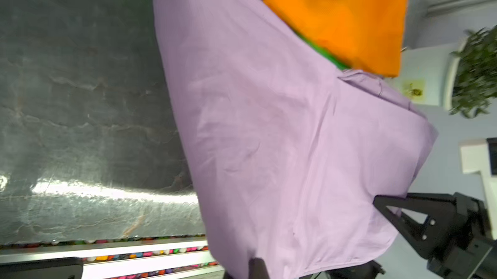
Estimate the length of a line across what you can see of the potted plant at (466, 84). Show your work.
Real size ≈ 17.1 cm
Endpoints: (453, 44), (477, 115)
Size in pixels = √((477 − 453)² + (115 − 44)²) = 75 px
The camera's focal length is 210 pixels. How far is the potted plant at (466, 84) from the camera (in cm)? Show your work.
Distance = focal length × real size / size in pixels = 210 × 17.1 / 75 = 47.9 cm
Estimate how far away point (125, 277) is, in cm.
27.9
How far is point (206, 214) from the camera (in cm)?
10.6
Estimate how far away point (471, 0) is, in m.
0.61
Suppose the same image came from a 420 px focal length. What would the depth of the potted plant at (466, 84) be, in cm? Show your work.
Distance = focal length × real size / size in pixels = 420 × 17.1 / 75 = 95.8 cm
